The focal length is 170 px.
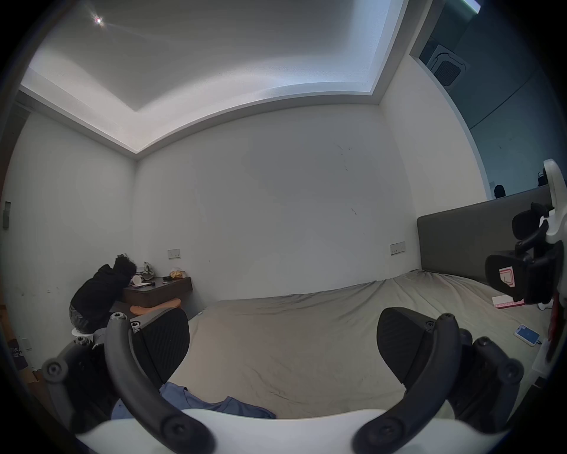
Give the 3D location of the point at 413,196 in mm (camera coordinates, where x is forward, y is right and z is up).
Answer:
(1327, 1289, 315)

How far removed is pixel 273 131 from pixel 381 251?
1.537m

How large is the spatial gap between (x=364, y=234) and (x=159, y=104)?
313.3 centimetres

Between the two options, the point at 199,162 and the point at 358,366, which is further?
the point at 199,162

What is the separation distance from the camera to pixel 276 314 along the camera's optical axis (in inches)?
40.14

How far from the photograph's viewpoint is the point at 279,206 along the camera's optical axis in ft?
4.736

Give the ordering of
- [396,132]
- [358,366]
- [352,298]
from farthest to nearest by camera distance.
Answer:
[396,132]
[352,298]
[358,366]

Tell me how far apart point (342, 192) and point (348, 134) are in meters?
0.643

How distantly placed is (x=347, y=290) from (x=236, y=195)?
4.170ft

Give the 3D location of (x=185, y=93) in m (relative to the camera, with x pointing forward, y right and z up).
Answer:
(1.521, -1.328, 1.806)

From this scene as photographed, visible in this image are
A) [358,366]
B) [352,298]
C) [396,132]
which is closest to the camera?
[358,366]

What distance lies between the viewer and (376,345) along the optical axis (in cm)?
51.4

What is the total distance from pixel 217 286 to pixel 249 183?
3.294 ft

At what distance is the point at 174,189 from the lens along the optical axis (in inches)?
61.34

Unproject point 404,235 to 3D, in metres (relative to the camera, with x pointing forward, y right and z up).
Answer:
(1.323, 1.139, -0.075)

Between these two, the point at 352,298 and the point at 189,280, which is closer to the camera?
the point at 352,298

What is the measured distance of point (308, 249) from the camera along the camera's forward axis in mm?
1396

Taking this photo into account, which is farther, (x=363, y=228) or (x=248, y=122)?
(x=248, y=122)

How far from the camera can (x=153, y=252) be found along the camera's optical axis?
153.8cm

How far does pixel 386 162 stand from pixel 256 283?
1.698m

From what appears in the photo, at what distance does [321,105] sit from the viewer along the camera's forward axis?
1499 millimetres

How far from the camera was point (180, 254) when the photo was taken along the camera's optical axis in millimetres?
1500

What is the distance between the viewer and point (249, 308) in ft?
3.873
